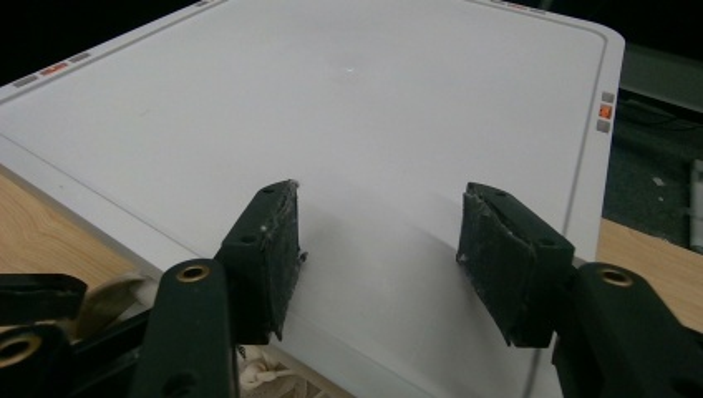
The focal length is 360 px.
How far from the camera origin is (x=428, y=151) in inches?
5.76

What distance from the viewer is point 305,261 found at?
11.1 centimetres

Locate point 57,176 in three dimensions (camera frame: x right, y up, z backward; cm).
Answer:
(-10.3, 0.8, -12.5)

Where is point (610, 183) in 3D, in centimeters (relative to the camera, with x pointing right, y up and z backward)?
(92.9, 5.5, -127.7)

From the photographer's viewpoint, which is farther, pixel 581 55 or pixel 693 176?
pixel 693 176

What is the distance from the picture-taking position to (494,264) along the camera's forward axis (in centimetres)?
8.0

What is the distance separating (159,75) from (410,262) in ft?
0.50

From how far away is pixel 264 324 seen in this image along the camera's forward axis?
7.2 cm

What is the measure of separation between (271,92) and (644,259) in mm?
345

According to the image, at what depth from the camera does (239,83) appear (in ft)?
0.57

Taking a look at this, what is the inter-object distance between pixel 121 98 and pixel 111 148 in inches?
1.38

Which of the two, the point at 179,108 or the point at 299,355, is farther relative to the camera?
the point at 179,108

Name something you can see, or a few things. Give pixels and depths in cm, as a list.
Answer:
- top shelf [373, 108]: 16.5 cm

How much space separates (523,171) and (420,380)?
0.09 m

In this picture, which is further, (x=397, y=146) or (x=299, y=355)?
(x=397, y=146)

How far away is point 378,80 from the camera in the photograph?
7.10 inches

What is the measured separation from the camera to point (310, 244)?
0.12m

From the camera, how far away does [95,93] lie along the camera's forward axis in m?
0.17
